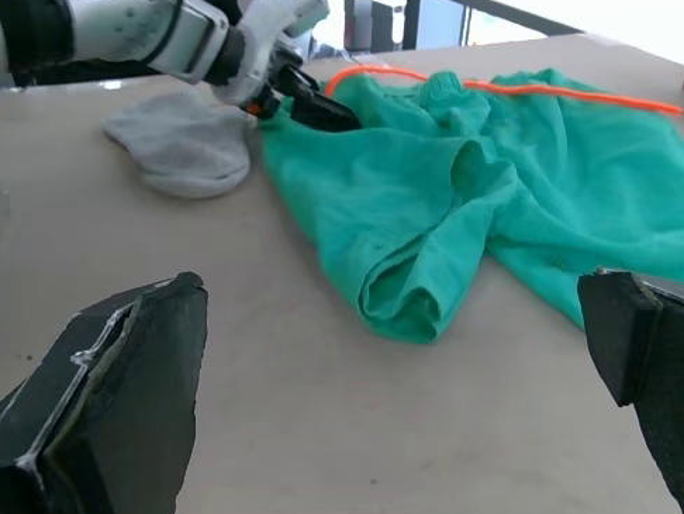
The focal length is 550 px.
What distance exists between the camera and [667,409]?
0.080m

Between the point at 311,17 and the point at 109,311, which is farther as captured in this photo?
the point at 311,17

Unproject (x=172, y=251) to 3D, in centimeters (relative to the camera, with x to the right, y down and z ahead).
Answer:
(-10.5, -0.3, 34.0)

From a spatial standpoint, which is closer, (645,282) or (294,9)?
(645,282)

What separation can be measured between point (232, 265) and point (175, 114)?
0.792 ft

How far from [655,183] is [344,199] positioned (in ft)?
0.725

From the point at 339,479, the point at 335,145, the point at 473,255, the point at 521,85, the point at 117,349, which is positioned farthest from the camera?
the point at 521,85

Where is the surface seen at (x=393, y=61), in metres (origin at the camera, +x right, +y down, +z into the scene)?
(0.062, -0.240, 0.666)

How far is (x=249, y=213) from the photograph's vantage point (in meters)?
0.376

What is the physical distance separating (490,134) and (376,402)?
272 millimetres

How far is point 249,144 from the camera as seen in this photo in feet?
1.503

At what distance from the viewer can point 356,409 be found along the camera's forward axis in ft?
0.800

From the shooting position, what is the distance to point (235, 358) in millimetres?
267

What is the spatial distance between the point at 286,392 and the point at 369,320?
0.055m

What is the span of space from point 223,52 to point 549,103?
26.9 cm

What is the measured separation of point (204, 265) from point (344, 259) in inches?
3.47

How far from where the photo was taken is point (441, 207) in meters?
0.350

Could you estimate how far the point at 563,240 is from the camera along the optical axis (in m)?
0.327

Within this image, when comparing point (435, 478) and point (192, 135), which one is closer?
point (435, 478)

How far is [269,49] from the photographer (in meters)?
0.409

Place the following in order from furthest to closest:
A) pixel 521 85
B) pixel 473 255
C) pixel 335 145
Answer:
pixel 521 85 → pixel 335 145 → pixel 473 255

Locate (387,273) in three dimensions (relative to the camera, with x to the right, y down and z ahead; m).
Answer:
(0.024, 0.009, 0.298)

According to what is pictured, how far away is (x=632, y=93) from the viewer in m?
0.574
